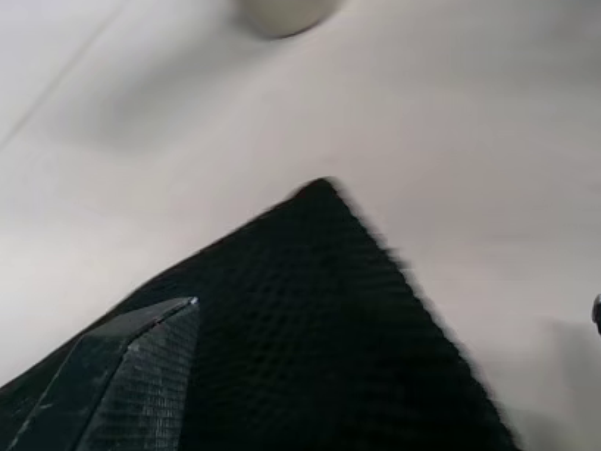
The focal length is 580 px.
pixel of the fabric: (310,401)
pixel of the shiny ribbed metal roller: not in this picture
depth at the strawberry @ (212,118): not in view
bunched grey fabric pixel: no bunched grey fabric visible
